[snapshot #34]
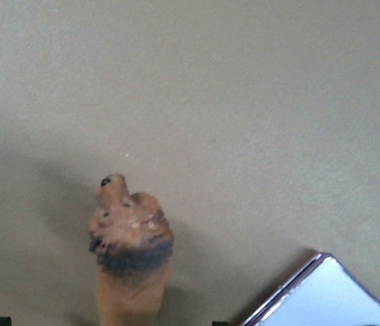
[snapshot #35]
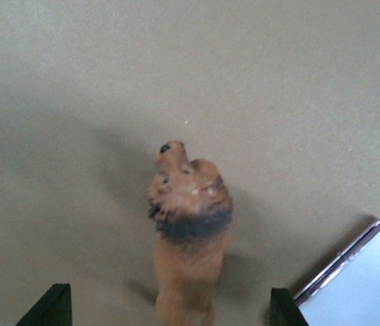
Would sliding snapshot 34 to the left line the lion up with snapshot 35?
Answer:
no
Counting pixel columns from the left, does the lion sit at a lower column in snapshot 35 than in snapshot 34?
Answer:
no
